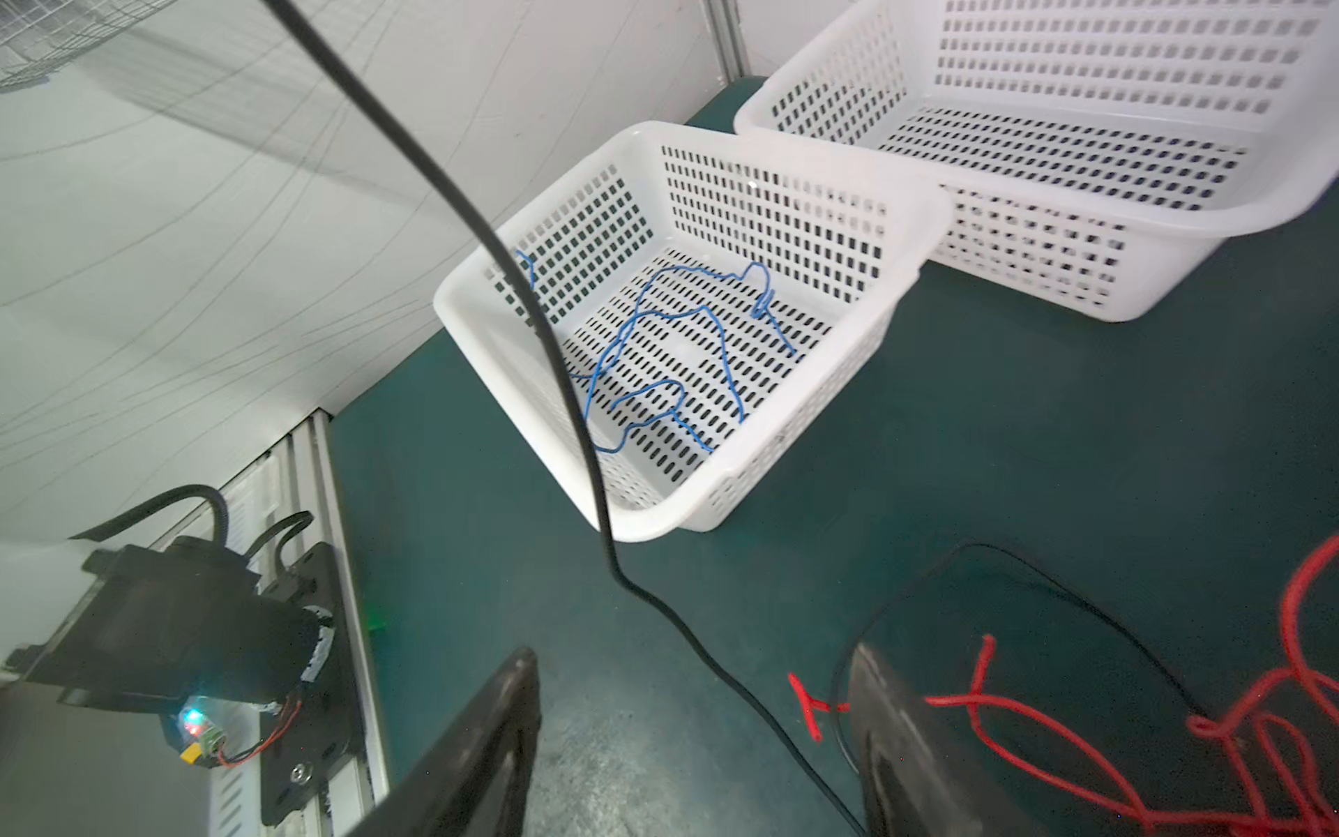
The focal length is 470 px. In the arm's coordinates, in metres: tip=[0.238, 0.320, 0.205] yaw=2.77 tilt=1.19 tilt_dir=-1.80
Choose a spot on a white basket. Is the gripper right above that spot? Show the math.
White basket: at (681, 196)
Where the gripper would land: (816, 762)
Offset right in the picture ≈ -0.050 m
Offset up in the picture ≈ 0.426 m
Picture right, in the arm's axes = (cos(yaw), sin(yaw)) = (cos(2.77), sin(2.77)) = (-0.932, 0.363)
Picture up, in the arm's axes = (-sin(yaw), cos(yaw)) = (-0.363, -0.932)
Move = offset right * picture right + offset up * picture up = -0.050 * (-0.932, 0.363) + 0.426 * (-0.363, -0.932) = (-0.108, -0.415) m
New position = tip + move = (0.238, 0.320) + (-0.108, -0.415) = (0.130, -0.095) m
Length of the move = sqrt((-0.108)^2 + (-0.415)^2) = 0.429 m
Lined up (within 0.02 m)? 0.429 >= 0.02, so no
